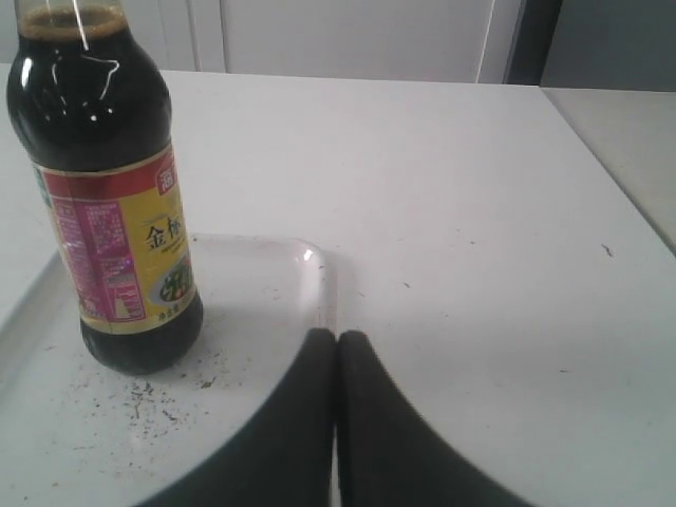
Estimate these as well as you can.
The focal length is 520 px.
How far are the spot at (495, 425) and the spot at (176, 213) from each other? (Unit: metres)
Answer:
about 0.202 m
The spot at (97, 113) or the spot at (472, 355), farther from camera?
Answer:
the spot at (472, 355)
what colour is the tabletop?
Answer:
White
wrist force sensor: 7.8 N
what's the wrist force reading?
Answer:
The wrist force sensor reads 7.8 N.
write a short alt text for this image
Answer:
A bottle of dark liquid with a red and yellow label stands on a pale tray on a white table, with dark gripper fingers in the foreground.
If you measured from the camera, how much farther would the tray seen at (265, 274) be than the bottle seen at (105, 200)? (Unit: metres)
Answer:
about 0.143 m
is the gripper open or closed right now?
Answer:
It looks closed, with the two fingertips together.
